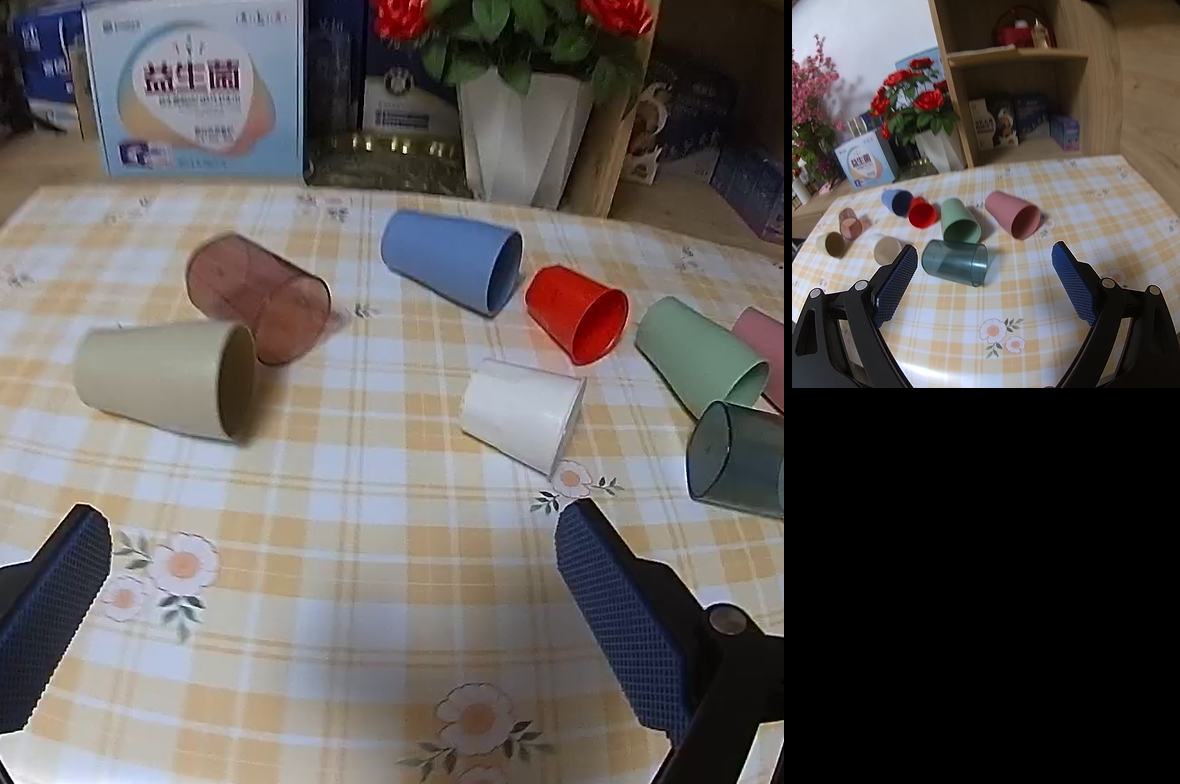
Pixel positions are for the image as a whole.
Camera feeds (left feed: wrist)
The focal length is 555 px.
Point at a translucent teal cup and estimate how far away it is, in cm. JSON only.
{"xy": [757, 460], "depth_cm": 26.3}
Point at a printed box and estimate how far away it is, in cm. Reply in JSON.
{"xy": [204, 95], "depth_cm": 60.6}
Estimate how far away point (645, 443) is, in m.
0.343
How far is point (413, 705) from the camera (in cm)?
22.2
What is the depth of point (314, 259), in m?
0.492
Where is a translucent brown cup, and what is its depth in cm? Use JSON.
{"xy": [258, 298], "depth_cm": 35.2}
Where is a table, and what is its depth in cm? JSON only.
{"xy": [353, 649], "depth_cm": 24.4}
